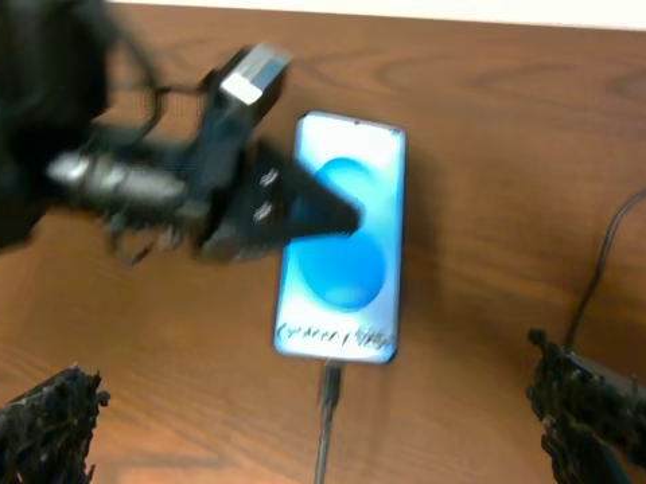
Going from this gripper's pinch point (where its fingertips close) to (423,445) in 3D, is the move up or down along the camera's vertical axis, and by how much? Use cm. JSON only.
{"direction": "down", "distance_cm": 11.3}

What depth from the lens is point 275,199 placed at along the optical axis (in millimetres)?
241

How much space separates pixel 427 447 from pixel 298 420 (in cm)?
9.6

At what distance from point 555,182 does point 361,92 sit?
0.222 meters

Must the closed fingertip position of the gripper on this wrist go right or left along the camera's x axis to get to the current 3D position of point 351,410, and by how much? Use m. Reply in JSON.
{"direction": "right", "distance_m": 0.027}

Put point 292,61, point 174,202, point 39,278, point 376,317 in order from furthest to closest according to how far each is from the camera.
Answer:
point 292,61 → point 39,278 → point 376,317 → point 174,202

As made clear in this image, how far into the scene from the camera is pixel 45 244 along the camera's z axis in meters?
0.443

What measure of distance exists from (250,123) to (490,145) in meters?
0.271

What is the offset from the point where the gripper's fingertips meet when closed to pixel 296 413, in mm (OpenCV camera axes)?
(-15, 98, 243)

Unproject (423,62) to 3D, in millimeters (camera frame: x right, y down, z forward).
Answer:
(115, -208, 509)

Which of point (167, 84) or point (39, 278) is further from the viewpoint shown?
point (167, 84)

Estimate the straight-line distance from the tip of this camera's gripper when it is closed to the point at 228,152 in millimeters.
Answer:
161

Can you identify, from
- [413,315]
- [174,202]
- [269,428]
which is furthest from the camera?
[413,315]

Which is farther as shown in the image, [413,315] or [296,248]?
[413,315]

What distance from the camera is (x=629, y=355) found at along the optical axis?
33.4cm

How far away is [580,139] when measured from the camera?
1.422 feet

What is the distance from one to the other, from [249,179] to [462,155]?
275 millimetres

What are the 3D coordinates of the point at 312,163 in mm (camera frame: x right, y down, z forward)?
(-7, -50, 278)

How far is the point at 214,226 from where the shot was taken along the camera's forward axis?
232mm

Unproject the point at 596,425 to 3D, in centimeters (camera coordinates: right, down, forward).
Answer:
(4.7, 3.2, 7.8)

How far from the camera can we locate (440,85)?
1.601 ft

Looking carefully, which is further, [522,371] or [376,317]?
[522,371]

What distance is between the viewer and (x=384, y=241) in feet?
0.857

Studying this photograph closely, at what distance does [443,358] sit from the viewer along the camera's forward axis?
13.66 inches

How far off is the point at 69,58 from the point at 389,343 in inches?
8.62

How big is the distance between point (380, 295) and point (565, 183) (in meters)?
0.260

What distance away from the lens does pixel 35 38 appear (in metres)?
0.184
